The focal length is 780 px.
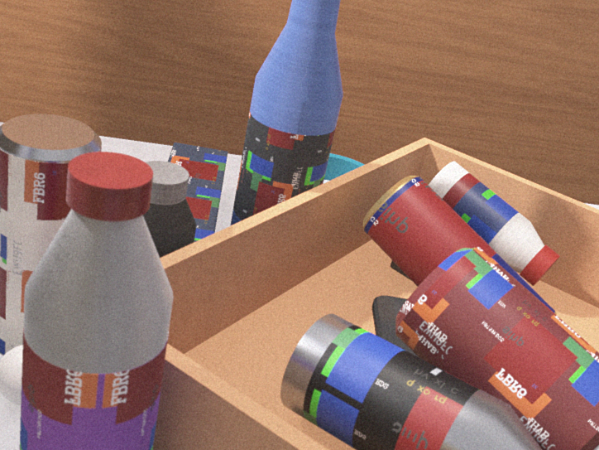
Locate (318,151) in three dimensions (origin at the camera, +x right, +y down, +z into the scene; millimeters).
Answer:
(12, -49, 522)

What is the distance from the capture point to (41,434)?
0.307 metres

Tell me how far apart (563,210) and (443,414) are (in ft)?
0.958

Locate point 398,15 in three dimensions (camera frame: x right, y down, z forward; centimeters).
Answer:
(11.9, -25.3, 94.3)

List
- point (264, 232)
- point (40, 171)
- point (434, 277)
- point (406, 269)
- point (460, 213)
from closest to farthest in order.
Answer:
point (40, 171)
point (434, 277)
point (264, 232)
point (406, 269)
point (460, 213)

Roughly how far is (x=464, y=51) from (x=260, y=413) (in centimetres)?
74.1

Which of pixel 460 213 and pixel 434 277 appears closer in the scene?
pixel 434 277

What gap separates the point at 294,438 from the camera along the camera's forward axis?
321mm

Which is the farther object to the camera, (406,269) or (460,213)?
(460,213)

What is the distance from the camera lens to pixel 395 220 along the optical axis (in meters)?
0.509

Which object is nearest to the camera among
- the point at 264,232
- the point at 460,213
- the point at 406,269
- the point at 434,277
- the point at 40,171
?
the point at 40,171

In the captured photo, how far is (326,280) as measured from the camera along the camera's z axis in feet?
1.879

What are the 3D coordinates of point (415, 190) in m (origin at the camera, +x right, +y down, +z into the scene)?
(0.077, -0.023, 0.514)

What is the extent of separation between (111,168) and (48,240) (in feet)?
0.440

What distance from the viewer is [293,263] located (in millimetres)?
540

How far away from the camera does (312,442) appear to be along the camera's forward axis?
0.321 meters

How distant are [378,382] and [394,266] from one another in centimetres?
22.4

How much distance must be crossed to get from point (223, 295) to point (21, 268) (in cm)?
12.5

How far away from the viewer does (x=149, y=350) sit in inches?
11.71

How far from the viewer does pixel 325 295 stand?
0.555 m

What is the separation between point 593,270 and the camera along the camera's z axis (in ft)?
1.996

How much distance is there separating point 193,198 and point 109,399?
11.31 inches
